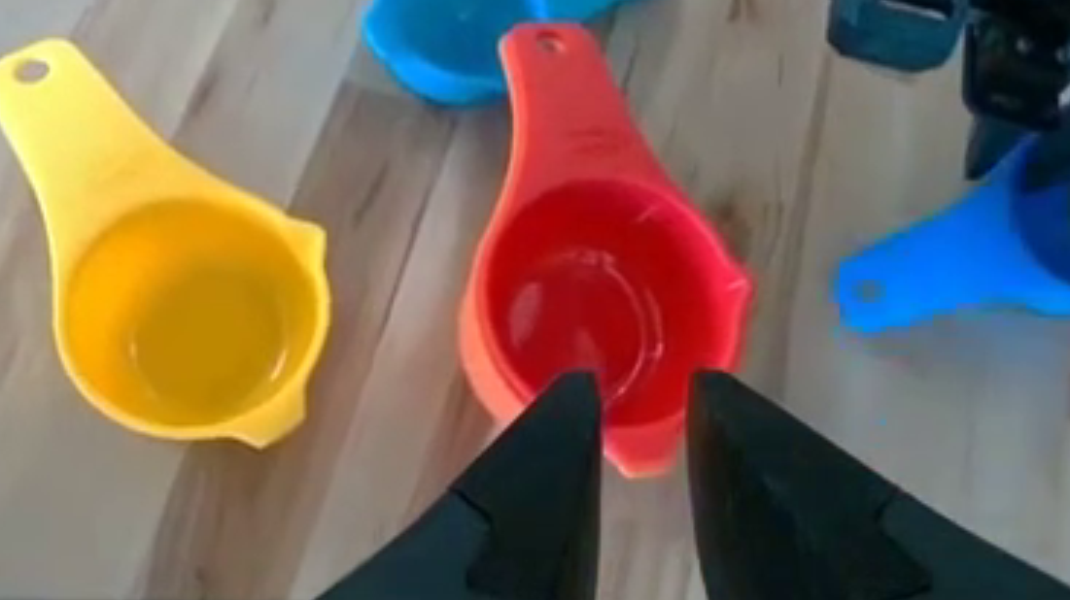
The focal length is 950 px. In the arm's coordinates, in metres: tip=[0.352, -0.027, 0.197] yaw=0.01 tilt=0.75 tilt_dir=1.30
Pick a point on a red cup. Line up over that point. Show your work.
Red cup: pixel (604, 316)
Going straight down, the gripper lands at: (432, 540)
Offset right in the image ≈ 0.051 m
Offset up in the image ≈ 0.071 m
Image right, in the arm's axes = (cos(yaw), sin(yaw)) = (cos(0.01), sin(0.01)) = (1.000, 0.010)
Image up, in the arm's axes = (-sin(yaw), cos(yaw)) = (-0.010, 1.000)
Move = offset right × image right + offset up × image up = 0.051 × (1.000, 0.010) + 0.071 × (-0.010, 1.000) = (0.050, 0.072) m
Target = tip + move = (0.352, -0.027) + (0.050, 0.072) = (0.402, 0.045) m
Length of the move = √(0.050² + 0.072²) = 0.088 m
Lined up before moving (within 0.02 m)? 0.088 ≥ 0.02, so no
